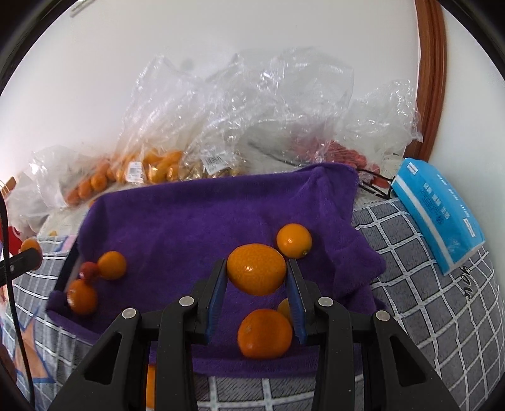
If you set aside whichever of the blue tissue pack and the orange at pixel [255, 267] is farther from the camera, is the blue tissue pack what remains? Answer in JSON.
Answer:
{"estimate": "no"}
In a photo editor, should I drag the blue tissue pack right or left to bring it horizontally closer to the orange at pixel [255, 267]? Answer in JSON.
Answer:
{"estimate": "left"}
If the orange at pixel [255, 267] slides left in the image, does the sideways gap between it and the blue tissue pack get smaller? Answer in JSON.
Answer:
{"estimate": "no"}
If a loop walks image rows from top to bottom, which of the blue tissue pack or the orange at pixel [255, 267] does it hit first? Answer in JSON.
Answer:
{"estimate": "the blue tissue pack"}
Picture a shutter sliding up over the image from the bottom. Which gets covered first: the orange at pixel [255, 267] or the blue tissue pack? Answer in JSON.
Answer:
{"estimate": "the orange"}
